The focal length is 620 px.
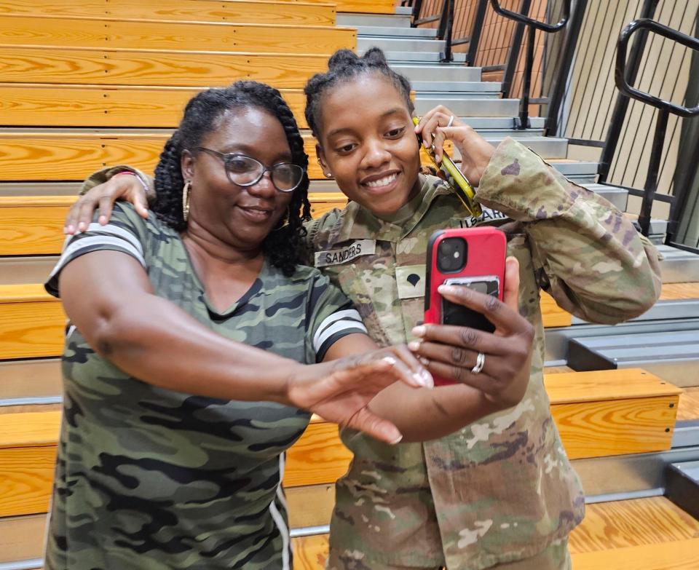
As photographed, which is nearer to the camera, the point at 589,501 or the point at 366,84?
the point at 366,84

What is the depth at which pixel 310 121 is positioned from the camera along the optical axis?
0.88 metres

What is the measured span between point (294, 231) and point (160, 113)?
191 centimetres

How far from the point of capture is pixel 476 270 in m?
0.57

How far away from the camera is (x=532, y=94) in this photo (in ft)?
13.7

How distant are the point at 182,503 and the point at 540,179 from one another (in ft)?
1.88

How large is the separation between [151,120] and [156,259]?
2.00m

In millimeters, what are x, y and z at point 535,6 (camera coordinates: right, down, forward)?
(1238, -1856, 4117)

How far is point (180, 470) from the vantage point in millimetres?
684

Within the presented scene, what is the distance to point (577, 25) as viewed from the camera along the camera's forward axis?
3320mm

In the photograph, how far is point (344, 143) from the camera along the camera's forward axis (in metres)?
0.81

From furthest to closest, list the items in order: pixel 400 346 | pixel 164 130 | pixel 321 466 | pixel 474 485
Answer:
1. pixel 164 130
2. pixel 321 466
3. pixel 474 485
4. pixel 400 346

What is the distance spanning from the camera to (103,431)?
2.24 ft

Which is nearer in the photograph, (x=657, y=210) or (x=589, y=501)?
(x=589, y=501)

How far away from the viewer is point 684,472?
167 cm

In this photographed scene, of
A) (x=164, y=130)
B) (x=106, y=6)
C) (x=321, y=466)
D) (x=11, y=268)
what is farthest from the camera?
(x=106, y=6)

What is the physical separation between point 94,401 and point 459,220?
51cm

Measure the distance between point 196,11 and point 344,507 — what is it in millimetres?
3151

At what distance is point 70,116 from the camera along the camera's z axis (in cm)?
246

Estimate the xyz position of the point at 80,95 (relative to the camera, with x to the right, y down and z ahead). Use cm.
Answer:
(-107, -75, 246)

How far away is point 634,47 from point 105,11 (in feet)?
8.72

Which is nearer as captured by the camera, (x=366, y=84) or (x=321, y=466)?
(x=366, y=84)

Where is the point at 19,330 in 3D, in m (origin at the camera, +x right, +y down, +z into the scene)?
(-0.87, 0.12, 1.63)
